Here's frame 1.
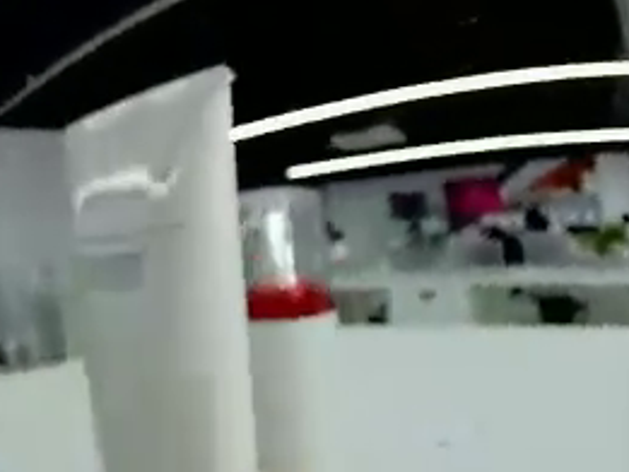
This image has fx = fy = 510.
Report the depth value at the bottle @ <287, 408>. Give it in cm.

17.8

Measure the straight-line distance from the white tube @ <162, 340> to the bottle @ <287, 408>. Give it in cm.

7.6

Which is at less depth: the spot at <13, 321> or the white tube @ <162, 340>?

white tube @ <162, 340>

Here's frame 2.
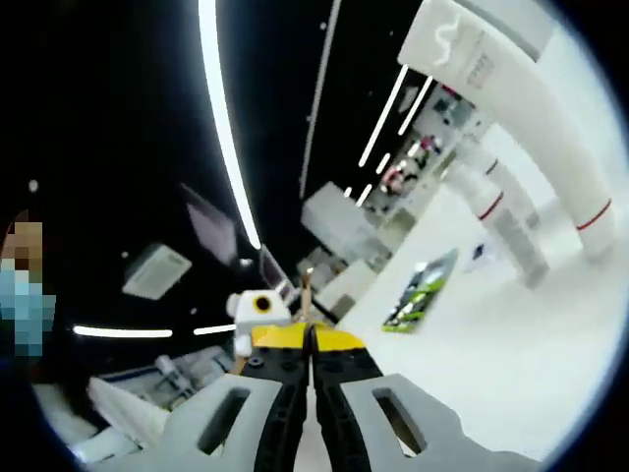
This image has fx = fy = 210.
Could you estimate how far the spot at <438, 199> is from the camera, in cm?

80.0

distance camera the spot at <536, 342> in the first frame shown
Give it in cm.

73.6

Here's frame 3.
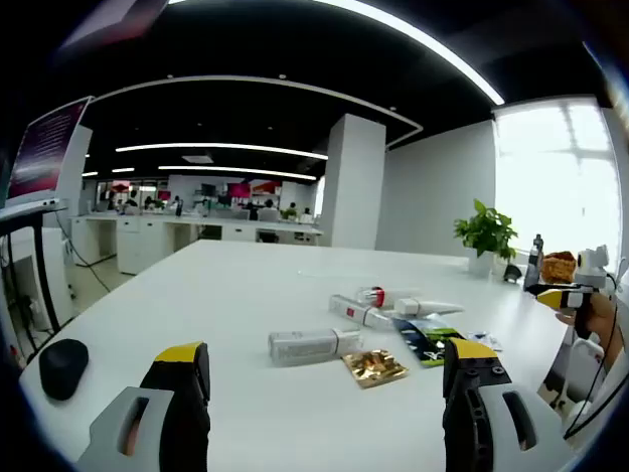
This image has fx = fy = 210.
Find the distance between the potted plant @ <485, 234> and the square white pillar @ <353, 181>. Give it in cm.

233.7

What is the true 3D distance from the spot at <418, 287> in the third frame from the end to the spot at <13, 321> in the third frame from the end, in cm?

336.9

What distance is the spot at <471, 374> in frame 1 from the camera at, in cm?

57.7

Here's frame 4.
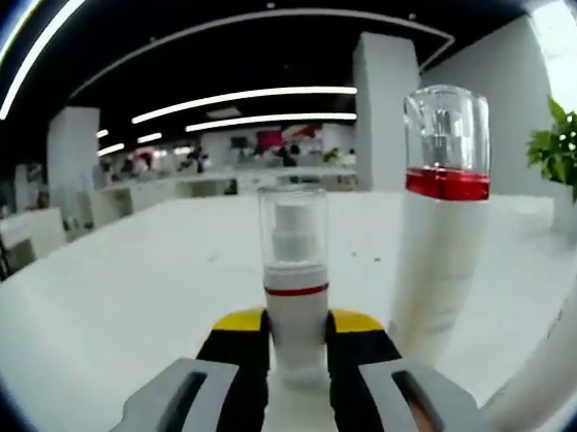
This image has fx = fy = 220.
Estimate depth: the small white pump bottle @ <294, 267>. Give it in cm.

9.0

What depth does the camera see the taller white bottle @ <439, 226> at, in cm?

7.7

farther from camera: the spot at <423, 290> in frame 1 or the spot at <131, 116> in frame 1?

spot at <423, 290> in frame 1

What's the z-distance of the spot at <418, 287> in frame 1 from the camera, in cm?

235.9

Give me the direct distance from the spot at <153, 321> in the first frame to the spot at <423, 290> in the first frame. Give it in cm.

229.5

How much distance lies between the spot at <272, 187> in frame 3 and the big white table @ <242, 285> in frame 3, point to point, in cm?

506.3

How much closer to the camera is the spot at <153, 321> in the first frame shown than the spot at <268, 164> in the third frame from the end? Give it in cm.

319.8

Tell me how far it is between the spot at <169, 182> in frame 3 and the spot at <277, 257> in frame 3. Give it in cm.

556.4

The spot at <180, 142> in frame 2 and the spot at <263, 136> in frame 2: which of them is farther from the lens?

spot at <263, 136> in frame 2

